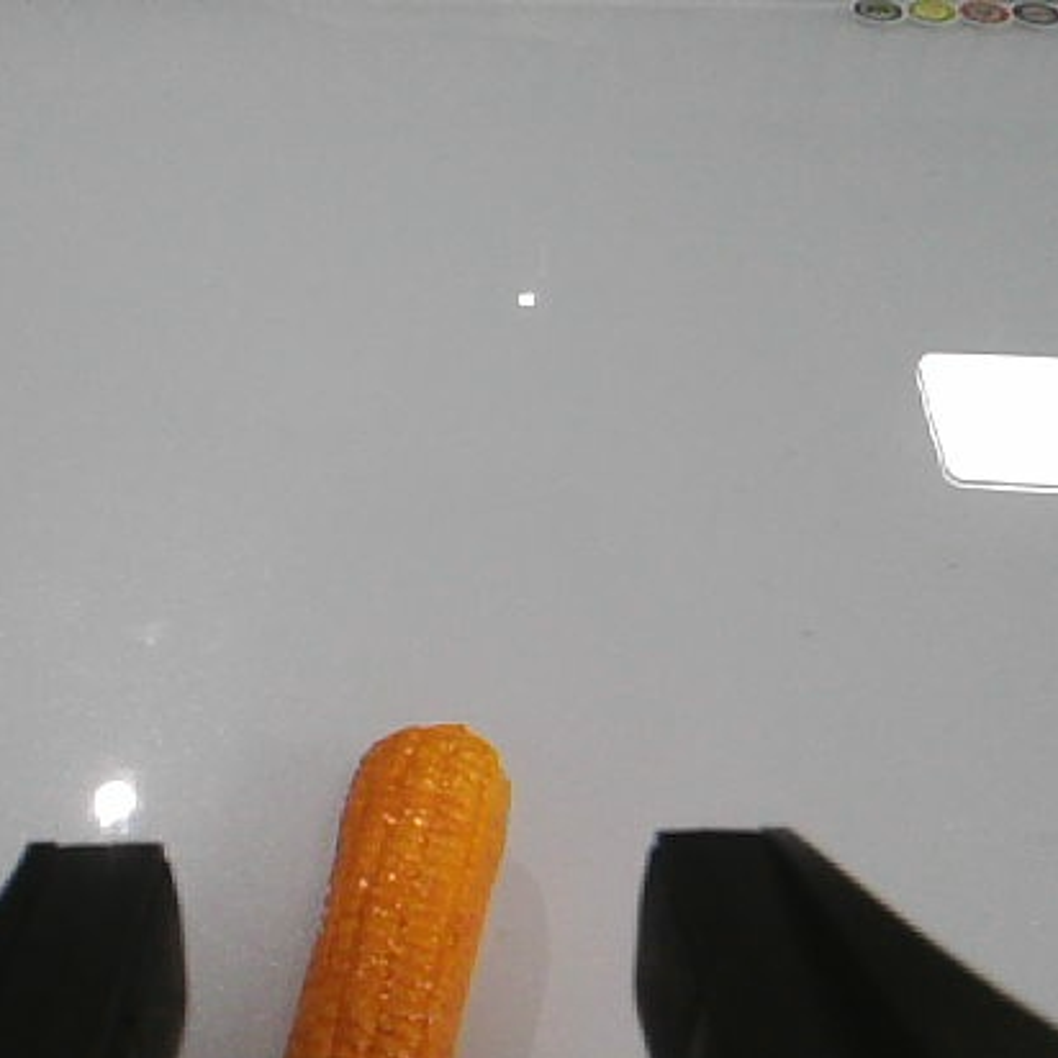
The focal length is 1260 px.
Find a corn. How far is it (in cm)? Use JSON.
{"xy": [424, 820], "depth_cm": 32.3}
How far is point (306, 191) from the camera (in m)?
0.60
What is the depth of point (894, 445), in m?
0.48
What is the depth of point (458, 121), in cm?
63.8
